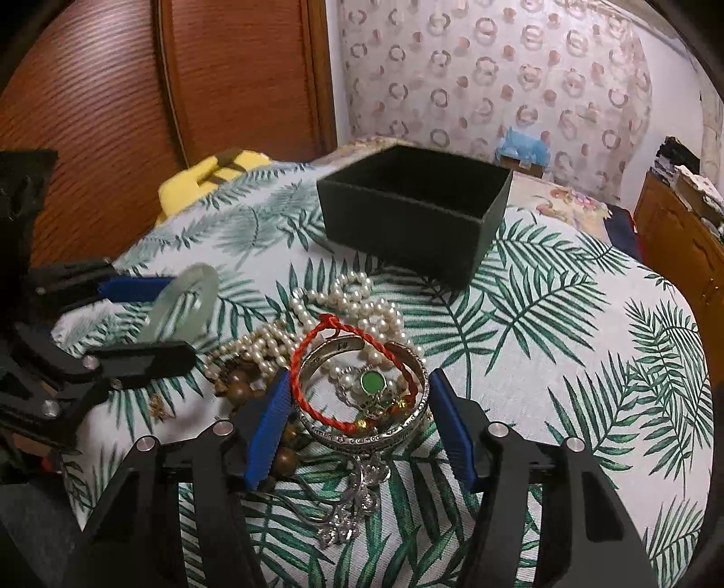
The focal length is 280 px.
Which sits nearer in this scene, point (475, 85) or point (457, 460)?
point (457, 460)

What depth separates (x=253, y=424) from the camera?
0.08 m

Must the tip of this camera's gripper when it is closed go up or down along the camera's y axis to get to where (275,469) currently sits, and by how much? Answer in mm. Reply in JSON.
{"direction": "down", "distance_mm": 38}

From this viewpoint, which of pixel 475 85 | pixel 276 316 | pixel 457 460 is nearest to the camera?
pixel 457 460

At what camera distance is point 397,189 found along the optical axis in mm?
289

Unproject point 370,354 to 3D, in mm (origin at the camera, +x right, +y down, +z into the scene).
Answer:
(5, 27, 154)

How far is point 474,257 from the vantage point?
0.16 meters

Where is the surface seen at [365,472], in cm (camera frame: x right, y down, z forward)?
(0.2, 7.1, 10.3)

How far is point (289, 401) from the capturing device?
108 millimetres

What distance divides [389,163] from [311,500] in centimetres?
29.3

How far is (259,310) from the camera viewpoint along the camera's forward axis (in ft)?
0.62

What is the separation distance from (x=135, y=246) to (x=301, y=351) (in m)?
0.35

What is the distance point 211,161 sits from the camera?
0.59 meters

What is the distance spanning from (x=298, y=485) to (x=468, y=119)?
2.19m

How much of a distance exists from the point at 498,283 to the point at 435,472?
5.59 inches

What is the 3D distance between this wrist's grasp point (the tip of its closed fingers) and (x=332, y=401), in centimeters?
2.5

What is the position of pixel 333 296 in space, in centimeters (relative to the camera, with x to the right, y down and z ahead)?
(-1.8, -0.6, 18.4)

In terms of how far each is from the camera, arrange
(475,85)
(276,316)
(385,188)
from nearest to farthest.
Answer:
(276,316)
(385,188)
(475,85)

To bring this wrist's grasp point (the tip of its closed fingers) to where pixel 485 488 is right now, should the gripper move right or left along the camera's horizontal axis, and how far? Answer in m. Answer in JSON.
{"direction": "right", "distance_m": 0.034}

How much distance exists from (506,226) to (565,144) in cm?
194.0

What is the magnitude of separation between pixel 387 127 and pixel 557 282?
87.53 inches

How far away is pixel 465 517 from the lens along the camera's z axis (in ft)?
0.30

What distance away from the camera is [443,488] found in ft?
0.34

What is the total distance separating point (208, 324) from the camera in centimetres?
18.4

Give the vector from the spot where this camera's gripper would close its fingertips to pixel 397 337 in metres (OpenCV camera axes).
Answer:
(0.019, -0.019, 0.022)

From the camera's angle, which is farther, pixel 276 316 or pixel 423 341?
pixel 276 316

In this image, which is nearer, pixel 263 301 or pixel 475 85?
pixel 263 301
